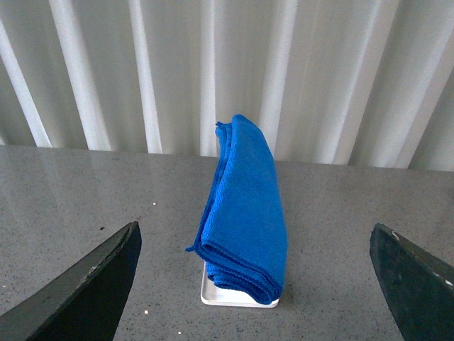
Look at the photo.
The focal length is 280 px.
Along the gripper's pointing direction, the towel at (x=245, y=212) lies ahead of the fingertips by 17.9 centimeters.
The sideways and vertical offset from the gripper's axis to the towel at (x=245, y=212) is 1.2 centimeters right and 12.8 centimeters down.
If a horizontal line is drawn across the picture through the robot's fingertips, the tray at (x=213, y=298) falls below it.
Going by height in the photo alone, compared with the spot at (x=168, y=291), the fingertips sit higher.
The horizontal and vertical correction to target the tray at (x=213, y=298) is 2.7 centimeters left and 26.6 centimeters down.
